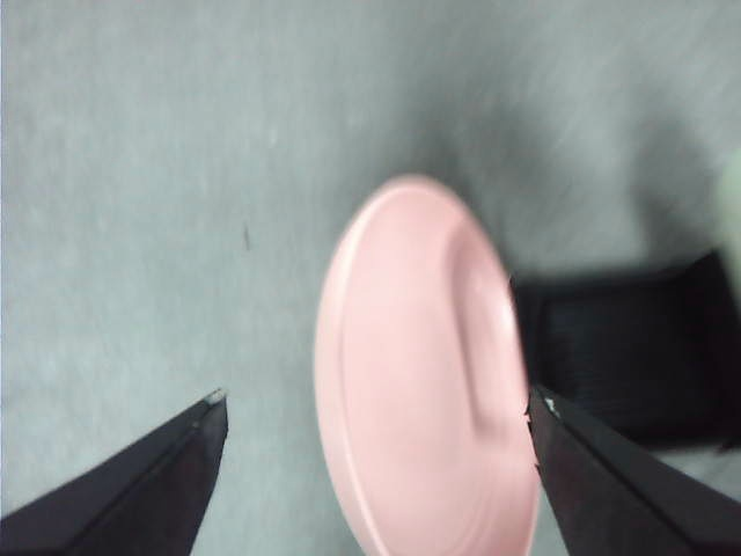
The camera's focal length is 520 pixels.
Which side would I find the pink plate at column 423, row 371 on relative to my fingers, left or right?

right

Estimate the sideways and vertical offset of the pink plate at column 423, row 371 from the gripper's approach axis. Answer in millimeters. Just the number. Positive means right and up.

21, -66

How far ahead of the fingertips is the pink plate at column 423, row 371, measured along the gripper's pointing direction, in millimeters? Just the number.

127

